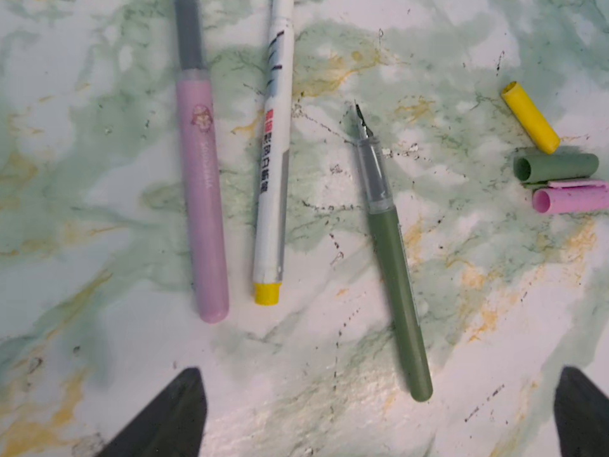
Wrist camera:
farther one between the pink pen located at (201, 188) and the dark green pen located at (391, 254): the dark green pen
